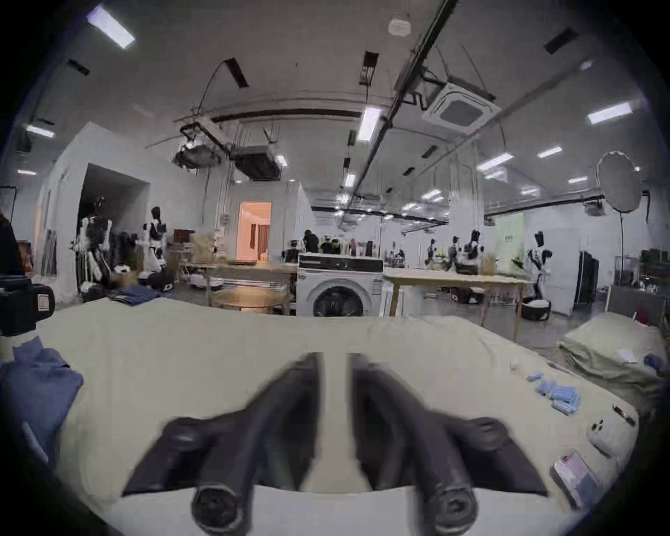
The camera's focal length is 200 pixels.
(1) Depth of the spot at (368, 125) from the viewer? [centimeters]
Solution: 322.0 cm, roughly.
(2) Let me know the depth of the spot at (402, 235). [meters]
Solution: That's 8.069 m.
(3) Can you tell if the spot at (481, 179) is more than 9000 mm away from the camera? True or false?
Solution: False
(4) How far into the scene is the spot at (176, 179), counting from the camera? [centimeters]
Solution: About 397.2 cm from the camera.
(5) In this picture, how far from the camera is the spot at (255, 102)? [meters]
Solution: The depth is 3.273 m.
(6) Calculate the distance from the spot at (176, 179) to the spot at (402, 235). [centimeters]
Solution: Around 840.2 cm, point to point.
